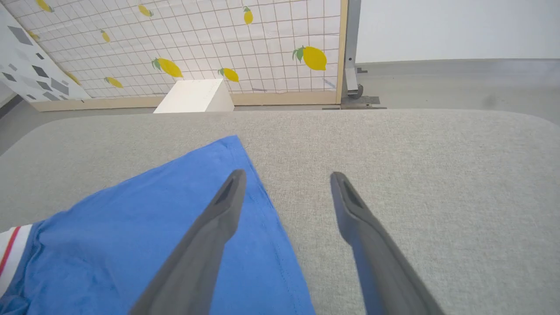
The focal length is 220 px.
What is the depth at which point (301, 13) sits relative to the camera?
0.657 meters

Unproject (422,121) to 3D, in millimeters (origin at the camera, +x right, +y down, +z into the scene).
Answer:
(208, -51, 313)

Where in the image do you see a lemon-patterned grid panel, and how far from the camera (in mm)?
(197, 40), 775 mm

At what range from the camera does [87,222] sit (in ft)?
0.877

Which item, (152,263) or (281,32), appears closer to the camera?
(152,263)

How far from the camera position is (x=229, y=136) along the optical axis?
333mm

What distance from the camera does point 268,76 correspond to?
2.793ft

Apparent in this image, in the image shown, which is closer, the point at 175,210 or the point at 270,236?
the point at 270,236

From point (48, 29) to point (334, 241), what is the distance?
1.314 metres

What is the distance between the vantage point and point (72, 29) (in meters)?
0.808

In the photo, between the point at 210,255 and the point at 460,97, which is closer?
the point at 210,255

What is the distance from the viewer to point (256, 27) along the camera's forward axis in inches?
28.00

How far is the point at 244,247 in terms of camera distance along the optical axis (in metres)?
0.223

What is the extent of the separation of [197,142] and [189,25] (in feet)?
2.011

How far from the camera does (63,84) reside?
1.062m

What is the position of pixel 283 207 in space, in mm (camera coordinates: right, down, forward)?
(3, 58, 247)

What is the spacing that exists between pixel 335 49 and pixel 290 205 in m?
0.661

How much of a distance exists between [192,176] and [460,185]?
1.063ft
